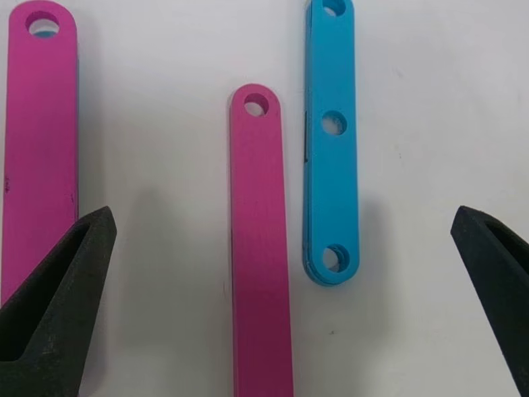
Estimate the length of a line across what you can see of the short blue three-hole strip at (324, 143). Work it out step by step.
Real span ≈ 2.0 cm
Opposite edges: (304, 143), (356, 143)
Span in the image = 356 − 304 = 52 px
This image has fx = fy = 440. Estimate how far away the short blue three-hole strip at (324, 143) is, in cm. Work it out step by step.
Depth = focal length × real span / span in the image = 440 × 2.0 / 52 = 16.9 cm
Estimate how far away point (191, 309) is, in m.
0.14
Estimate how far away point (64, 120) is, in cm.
13.7
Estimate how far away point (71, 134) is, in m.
0.14
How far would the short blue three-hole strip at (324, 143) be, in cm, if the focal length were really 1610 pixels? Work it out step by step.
Depth = focal length × real span / span in the image = 1610 × 2.0 / 52 = 61.9 cm
